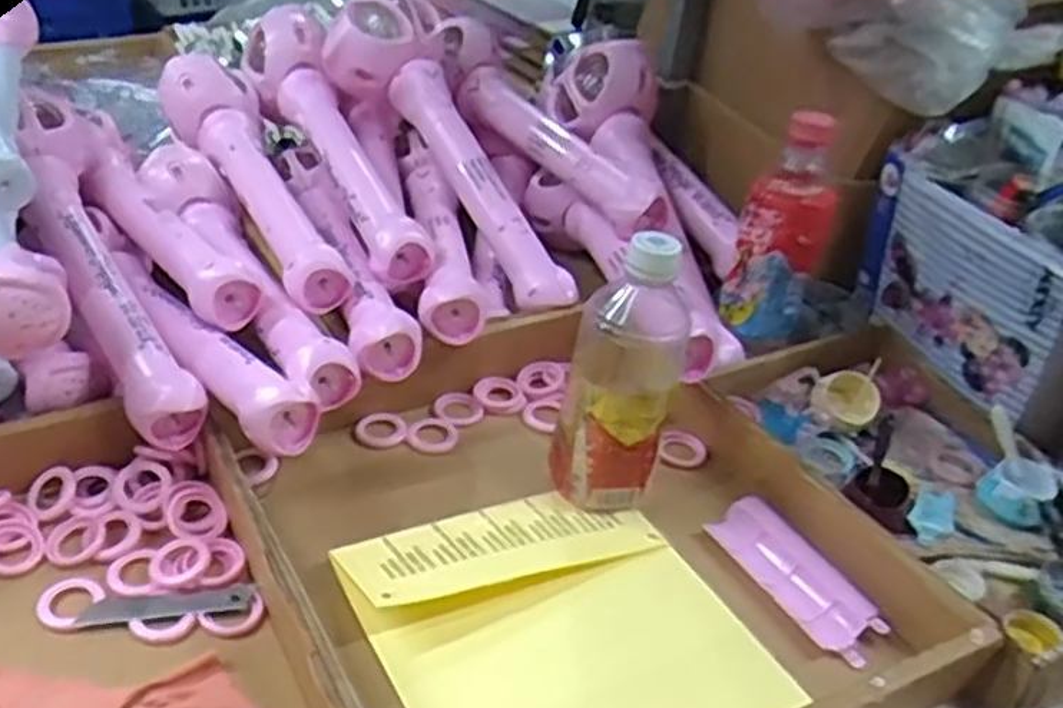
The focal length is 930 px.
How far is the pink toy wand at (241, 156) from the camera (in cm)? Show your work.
Edge pixels: (175, 56), (344, 300)
Real size: about 23.7 cm
Size in pixels = sqrt((344 - 175)^2 + (300 - 56)^2) = 297 px
Distance = focal length * real size / size in pixels = 930 * 23.7 / 297 = 74.2 cm
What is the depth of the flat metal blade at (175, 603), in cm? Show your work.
Edge pixels: (78, 614), (254, 596)
Real size: about 10.3 cm
Size in pixels = sqrt((254 - 78)^2 + (614 - 596)^2) = 177 px
Distance = focal length * real size / size in pixels = 930 * 10.3 / 177 = 54.1 cm
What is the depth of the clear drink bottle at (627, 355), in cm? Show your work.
Edge pixels: (660, 231), (592, 511)
Real size: about 18.3 cm
Size in pixels = sqrt((660 - 592)^2 + (511 - 231)^2) = 288 px
Distance = focal length * real size / size in pixels = 930 * 18.3 / 288 = 59.1 cm
